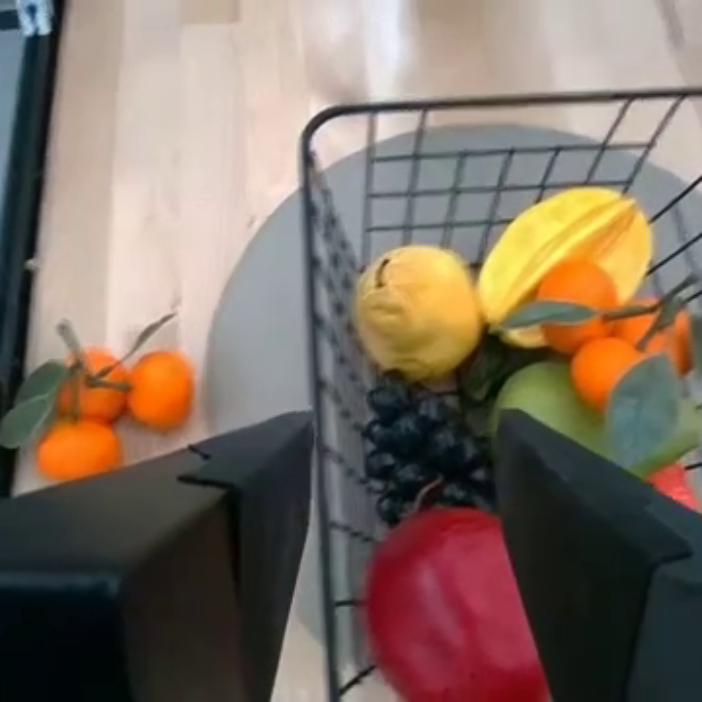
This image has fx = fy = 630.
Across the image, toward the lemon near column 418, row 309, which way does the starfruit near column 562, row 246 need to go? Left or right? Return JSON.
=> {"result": "left"}
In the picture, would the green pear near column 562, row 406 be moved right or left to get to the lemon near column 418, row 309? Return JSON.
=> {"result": "left"}
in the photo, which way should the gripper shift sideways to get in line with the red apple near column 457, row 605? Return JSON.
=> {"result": "right"}
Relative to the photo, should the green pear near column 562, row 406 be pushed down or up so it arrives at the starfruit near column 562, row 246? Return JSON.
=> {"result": "up"}
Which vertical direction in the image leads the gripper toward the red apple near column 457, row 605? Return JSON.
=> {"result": "down"}
